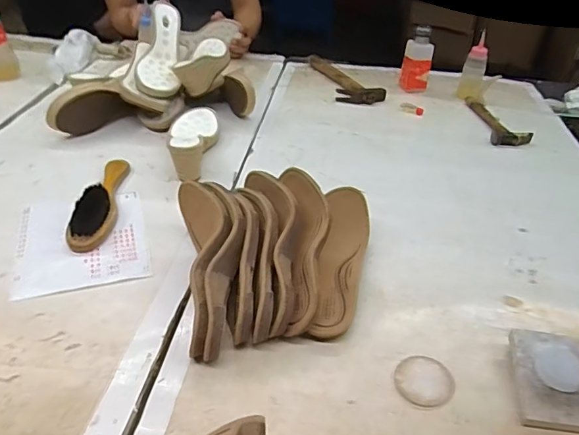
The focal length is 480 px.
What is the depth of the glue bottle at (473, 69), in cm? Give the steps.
Edges: (482, 31), (474, 98)
True size across the line of sight ≈ 15.4 cm
Apparent size = √((482 - 474)² + (98 - 31)²) = 67 px
Distance = focal length × true size / apparent size = 480 × 15.4 / 67 = 110.3 cm
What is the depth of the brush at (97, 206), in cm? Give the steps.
Edges: (115, 159), (81, 253)
True size across the line of sight ≈ 13.9 cm
Apparent size = √((115 - 81)² + (253 - 159)²) = 100 px
Distance = focal length × true size / apparent size = 480 × 13.9 / 100 = 66.7 cm
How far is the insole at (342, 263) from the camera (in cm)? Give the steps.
Edges: (351, 186), (330, 340)
True size across the line of sight ≈ 18.6 cm
Apparent size = √((351 - 330)² + (340 - 186)²) = 155 px
Distance = focal length × true size / apparent size = 480 × 18.6 / 155 = 57.6 cm
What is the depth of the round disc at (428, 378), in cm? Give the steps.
Edges: (393, 381), (455, 381)
True size across the line of sight ≈ 6.2 cm
Apparent size = 455 - 393 = 62 px
Distance = focal length × true size / apparent size = 480 × 6.2 / 62 = 48.0 cm
